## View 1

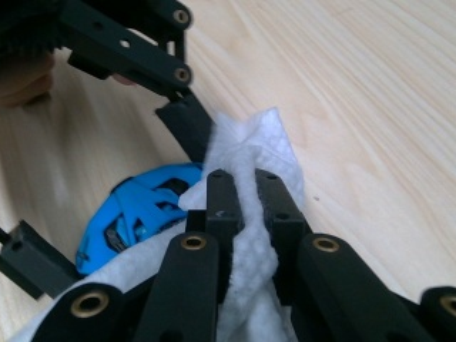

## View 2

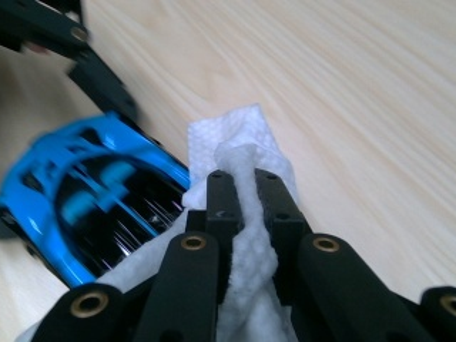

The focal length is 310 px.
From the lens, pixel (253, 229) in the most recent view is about 7.6 centimetres away.
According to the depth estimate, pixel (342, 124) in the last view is 17.7 centimetres from the camera.
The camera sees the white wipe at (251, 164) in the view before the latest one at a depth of 9.4 centimetres.
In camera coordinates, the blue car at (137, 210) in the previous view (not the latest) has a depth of 11.9 centimetres.
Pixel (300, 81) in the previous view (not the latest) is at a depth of 18.5 centimetres.
